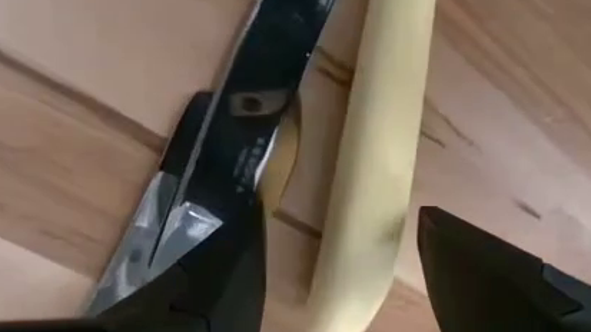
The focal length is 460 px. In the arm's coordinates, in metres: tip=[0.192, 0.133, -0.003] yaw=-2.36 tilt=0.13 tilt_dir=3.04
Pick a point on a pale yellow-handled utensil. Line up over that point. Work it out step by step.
Pale yellow-handled utensil: pixel (377, 130)
Going straight down, the gripper lands at: (356, 221)
Offset right in the picture: about 0.003 m
Offset up in the picture: about 0.023 m
Picture right, in the arm's axes = (cos(yaw), sin(yaw)) = (cos(-2.36), sin(-2.36)) = (-0.710, -0.704)
Picture up, in the arm's axes = (-sin(yaw), cos(yaw)) = (0.704, -0.710)
Move = offset right * picture right + offset up * picture up = 0.003 * (-0.710, -0.704) + 0.023 * (0.704, -0.710) = (0.014, -0.018) m
Goal = tip + move = (0.192, 0.133) + (0.014, -0.018) = (0.206, 0.115) m
Length of the move = sqrt(0.014^2 + (-0.018)^2) = 0.023 m
Lined up already (within 0.02 m)? 0.023 >= 0.02, so no
